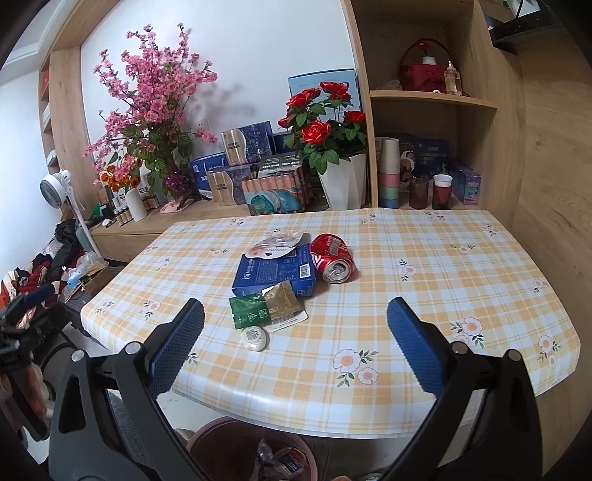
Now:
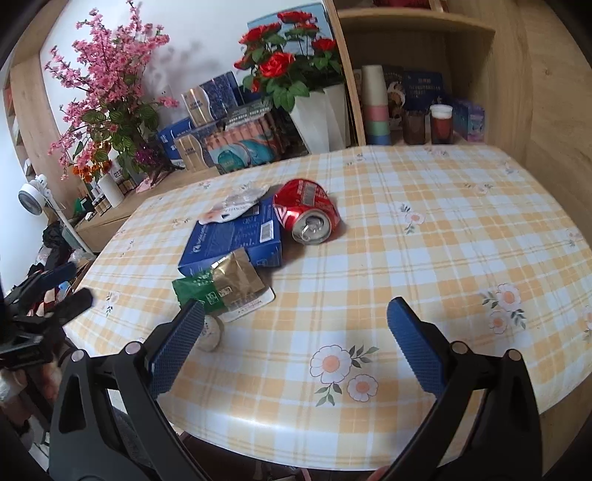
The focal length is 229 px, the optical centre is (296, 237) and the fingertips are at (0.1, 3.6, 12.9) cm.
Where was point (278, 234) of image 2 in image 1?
[314, 273]
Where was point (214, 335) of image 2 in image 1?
[262, 340]
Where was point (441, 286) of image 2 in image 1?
[423, 317]
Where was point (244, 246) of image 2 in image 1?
[288, 279]
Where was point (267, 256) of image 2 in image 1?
[305, 288]
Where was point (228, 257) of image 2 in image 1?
[277, 285]
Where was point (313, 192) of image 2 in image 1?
[337, 245]
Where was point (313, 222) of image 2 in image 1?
[338, 267]
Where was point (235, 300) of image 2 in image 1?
[278, 317]
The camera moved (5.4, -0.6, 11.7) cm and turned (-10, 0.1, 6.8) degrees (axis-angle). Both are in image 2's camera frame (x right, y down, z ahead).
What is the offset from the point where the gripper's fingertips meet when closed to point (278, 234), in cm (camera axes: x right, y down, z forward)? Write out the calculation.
In image 1: (314, 273)
Lens distortion: small
Without the rotation = (314, 273) rotated by (10, -0.1, -6.8) degrees = (315, 231)
Shift in x = 315 - 278 = 37 px
Pixels from centre = 315 - 296 = 19 px
Depth = (focal length * move right - pixels from centre * move ahead) / shift = (229 * 5.4 - 19 * 11.7) / 37 = (1236.6 - 222.3) / 37 = 1014.3 / 37 = 27.4 cm
Right of the camera = (x - centre x) * depth / focal length = (278 - 296) * 27.4 / 229 = -2.2 cm
Down from the camera = (y - centre y) * depth / focal length = (234 - 237) * 27.4 / 229 = -0.4 cm
Offset = (right, down, depth) - fingertips = (-2.2, -0.4, 27.4) - (0.1, 3.6, 12.9) = (-2.3, -4.0, 14.5) cm
Is that point where the fingertips would close? no
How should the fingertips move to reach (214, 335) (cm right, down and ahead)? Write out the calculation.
In image 1: (262, 340)
Lens distortion: too large to triangulate
Depth ≈ 22.8 cm
Right of the camera ≈ -9.2 cm
Down from the camera ≈ 11.0 cm
Offset = (right, down, depth) - fingertips = (-9.2, 11.0, 22.8) - (0.1, 3.6, 12.9) = (-9.3, 7.4, 9.9) cm
Is that point where the fingertips would close? no
